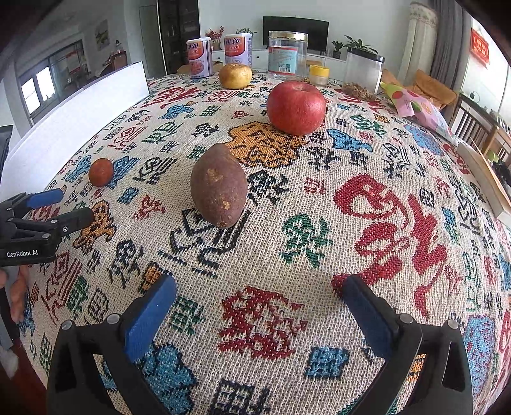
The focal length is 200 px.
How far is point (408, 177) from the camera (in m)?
0.154
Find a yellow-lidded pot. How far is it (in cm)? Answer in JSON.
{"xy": [319, 74], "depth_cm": 32.4}
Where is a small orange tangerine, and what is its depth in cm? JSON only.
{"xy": [100, 171], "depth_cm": 14.6}
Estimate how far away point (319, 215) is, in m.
0.136
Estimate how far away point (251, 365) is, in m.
0.081
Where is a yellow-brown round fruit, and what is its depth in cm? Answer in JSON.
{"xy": [235, 75], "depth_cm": 28.0}
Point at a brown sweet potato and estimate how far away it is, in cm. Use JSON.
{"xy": [219, 185], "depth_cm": 10.6}
